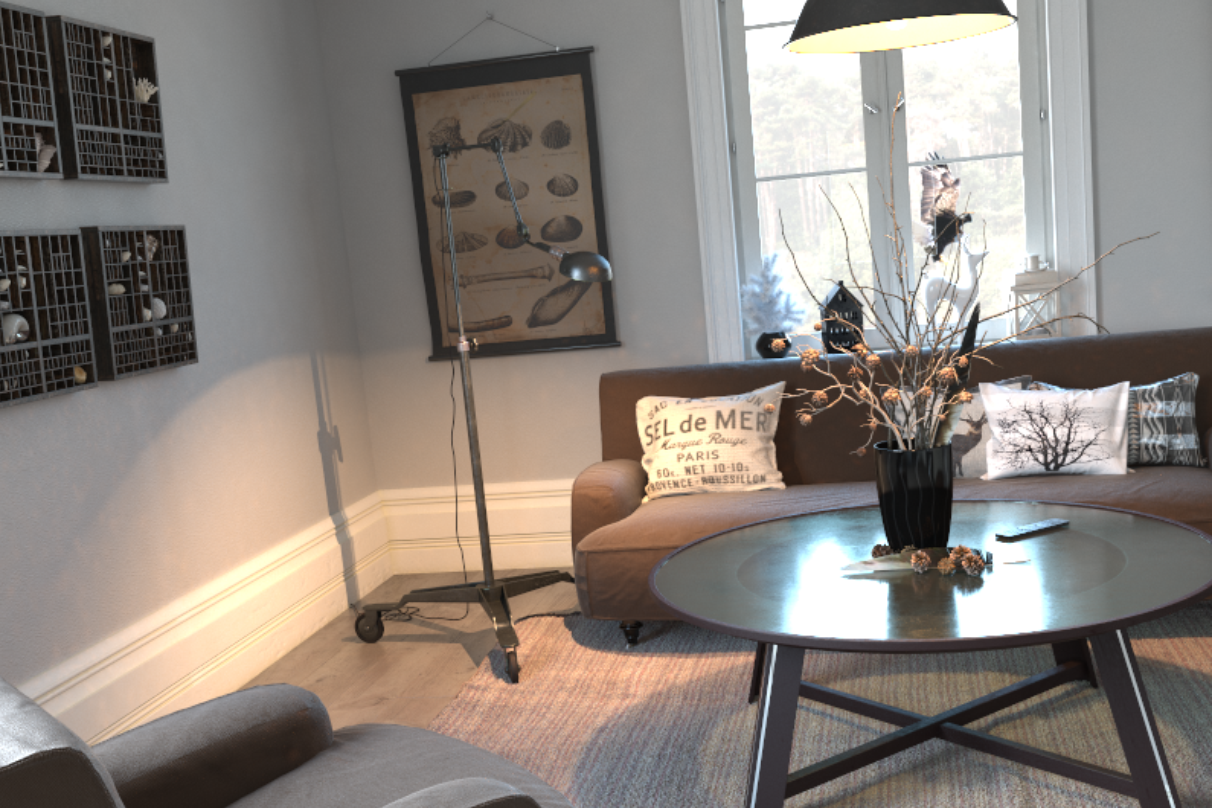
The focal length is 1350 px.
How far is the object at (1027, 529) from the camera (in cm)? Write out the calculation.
Endpoints: (996, 539), (1068, 520)
Real size ~ 18.2 cm
Size in the image = sqrt((1068 - 996)**2 + (539 - 520)**2) = 74 px
Distance from the camera = focal length * real size / size in the image = 1350 * 18.2 / 74 = 332.0 cm
